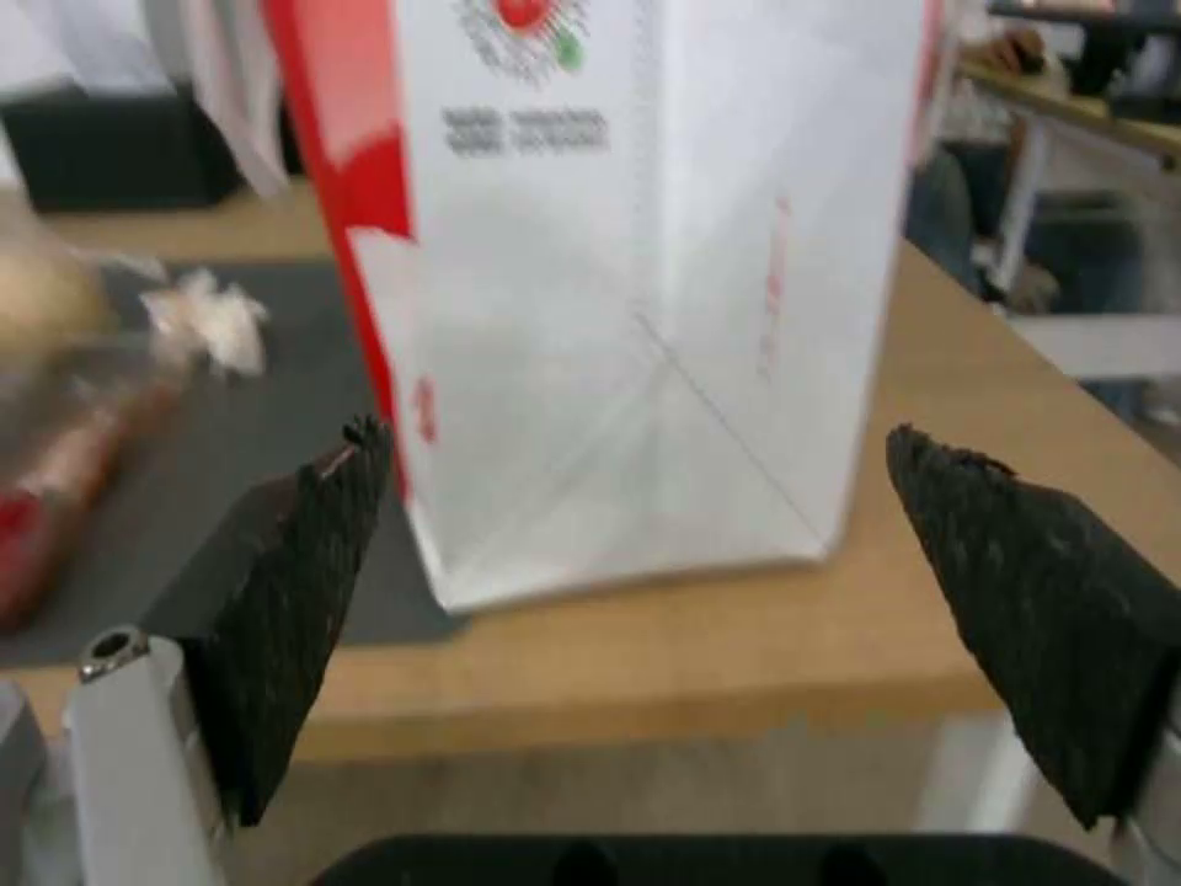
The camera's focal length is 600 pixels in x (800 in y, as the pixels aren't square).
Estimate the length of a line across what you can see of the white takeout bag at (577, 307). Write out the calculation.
Physical size ≈ 23.8 cm
Edge pixels: (354, 307), (887, 307)
Apparent size = 887 - 354 = 533 px
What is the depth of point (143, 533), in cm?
32.8
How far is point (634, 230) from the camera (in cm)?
23.4
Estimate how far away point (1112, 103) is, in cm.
109.4
